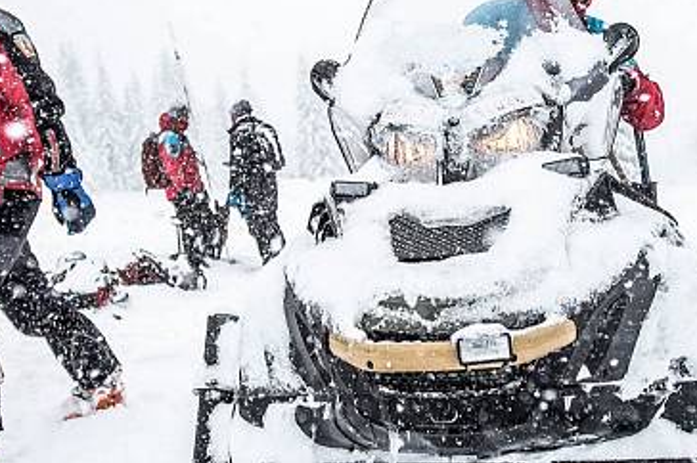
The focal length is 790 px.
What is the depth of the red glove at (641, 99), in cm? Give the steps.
Endpoints: (640, 69), (641, 131)
True span ≈ 34.7 cm
Span in pixels = √((641 - 640)² + (131 - 69)²) = 62 px
Depth = focal length · true span / span in pixels = 790 · 34.7 / 62 = 442.1 cm
